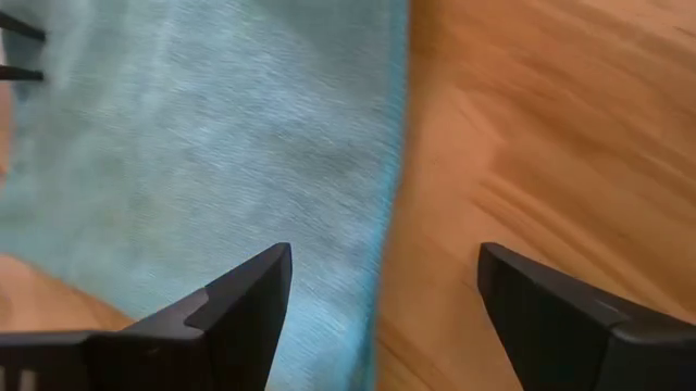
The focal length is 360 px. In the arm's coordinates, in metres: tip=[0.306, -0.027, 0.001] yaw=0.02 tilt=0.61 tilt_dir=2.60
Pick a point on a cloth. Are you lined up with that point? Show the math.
Cloth: at (207, 147)
Where the gripper would land if it went straight down: (398, 251)
Offset right in the picture ≈ -0.092 m
Offset up in the picture ≈ 0.039 m
Picture right, in the arm's axes = (cos(yaw), sin(yaw)) = (cos(0.02), sin(0.02)) = (1.000, 0.020)
Picture up, in the arm's axes = (-sin(yaw), cos(yaw)) = (-0.020, 1.000)
Move = offset right × picture right + offset up × picture up = -0.092 × (1.000, 0.020) + 0.039 × (-0.020, 1.000) = (-0.093, 0.037) m
Goal = tip + move = (0.306, -0.027) + (-0.093, 0.037) = (0.213, 0.010) m
Length of the move = √((-0.093)² + 0.037²) = 0.100 m
Lined up (within 0.02 m)? 0.100 ≥ 0.02, so no
